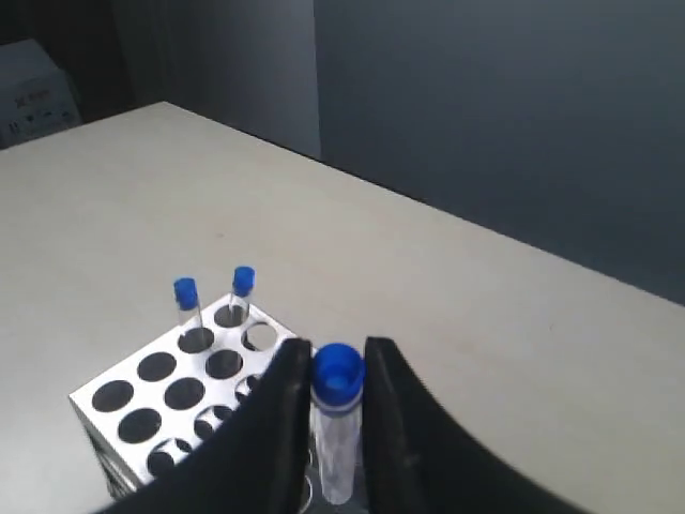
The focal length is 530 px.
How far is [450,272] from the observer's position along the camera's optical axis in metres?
0.505

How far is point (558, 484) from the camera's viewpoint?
1.076 ft

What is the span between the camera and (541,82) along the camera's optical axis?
0.750 m

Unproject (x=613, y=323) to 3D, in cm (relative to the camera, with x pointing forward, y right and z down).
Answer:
(44.5, 22.8, 7.4)

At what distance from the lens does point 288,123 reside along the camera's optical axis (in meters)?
1.243

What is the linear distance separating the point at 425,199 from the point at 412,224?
0.446 m

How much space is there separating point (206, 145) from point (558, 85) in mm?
502

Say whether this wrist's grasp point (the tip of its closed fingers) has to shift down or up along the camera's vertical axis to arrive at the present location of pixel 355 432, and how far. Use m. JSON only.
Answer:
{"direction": "down", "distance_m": 0.019}

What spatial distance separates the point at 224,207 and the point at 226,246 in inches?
3.32

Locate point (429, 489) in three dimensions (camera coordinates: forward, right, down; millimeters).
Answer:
(64, 11, 31)

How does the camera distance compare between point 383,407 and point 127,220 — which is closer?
point 383,407

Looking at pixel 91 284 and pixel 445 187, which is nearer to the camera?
pixel 91 284

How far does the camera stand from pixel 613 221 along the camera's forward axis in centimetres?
75.2

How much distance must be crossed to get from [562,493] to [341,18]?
872 mm

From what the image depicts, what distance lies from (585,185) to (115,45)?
151.6 centimetres

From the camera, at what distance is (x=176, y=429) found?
0.860 feet

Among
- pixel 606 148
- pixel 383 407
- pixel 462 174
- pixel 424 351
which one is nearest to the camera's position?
pixel 383 407

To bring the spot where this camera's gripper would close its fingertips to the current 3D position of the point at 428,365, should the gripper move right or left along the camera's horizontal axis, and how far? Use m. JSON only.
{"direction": "right", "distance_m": 0.068}

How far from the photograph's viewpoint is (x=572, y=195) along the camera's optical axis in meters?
0.784

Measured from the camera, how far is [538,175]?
810 mm

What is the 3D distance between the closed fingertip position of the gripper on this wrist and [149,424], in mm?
185

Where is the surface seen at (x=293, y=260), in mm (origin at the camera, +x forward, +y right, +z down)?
(521, -47, 25)

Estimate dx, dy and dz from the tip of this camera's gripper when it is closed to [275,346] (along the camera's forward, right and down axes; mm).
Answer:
(188, -38, 33)

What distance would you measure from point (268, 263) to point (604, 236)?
0.521m

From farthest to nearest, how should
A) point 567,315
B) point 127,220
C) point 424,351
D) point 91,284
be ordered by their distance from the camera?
point 127,220, point 91,284, point 567,315, point 424,351

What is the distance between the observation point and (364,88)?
39.74 inches

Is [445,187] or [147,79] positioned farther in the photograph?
[147,79]
